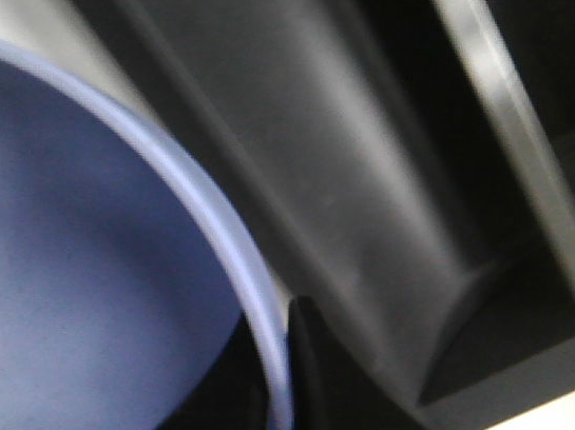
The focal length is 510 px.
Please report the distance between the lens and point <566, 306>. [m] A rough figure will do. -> 0.25m
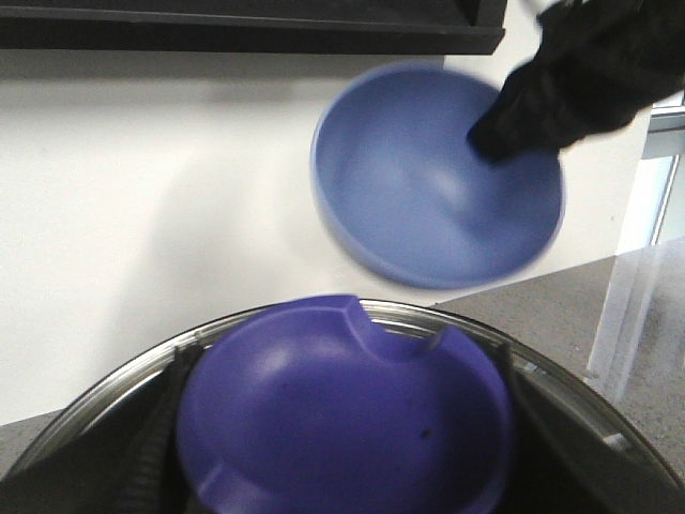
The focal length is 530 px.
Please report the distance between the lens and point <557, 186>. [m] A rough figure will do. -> 0.30m
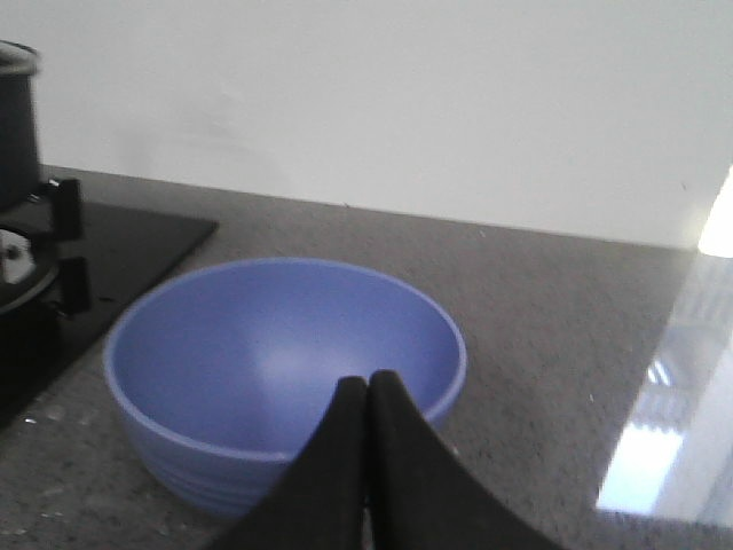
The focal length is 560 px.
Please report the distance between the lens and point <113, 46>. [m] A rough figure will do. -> 0.57m
